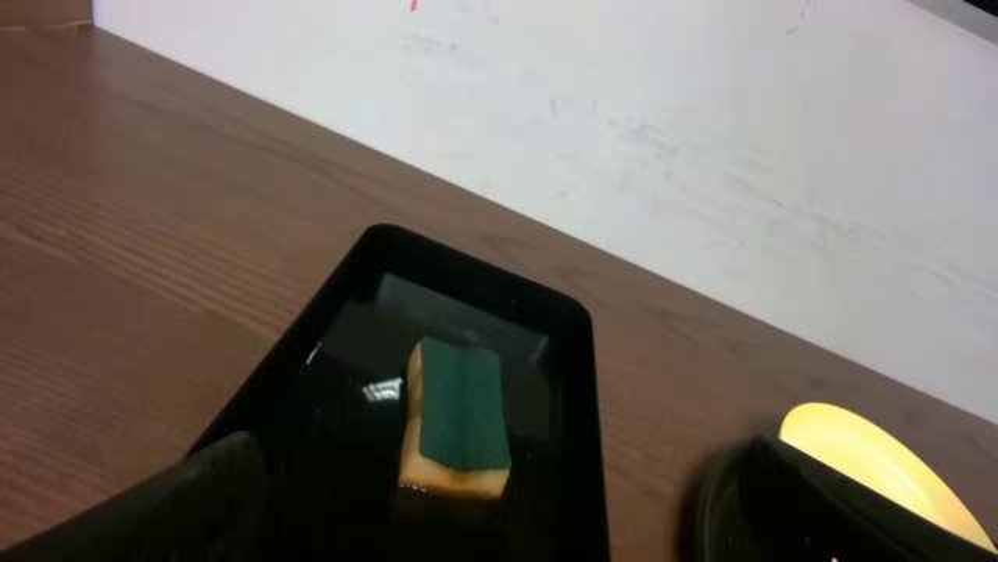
[request] After a 20 cm push forward along its pointing axis, is the end effector still shy of the small tray at pixel <317, 405>?
[reply] Nope.
[request] how far is the small tray at pixel <317, 405> off the gripper centerline, left or right in cm? A rough figure will do. Count right as positive.
[reply] -11
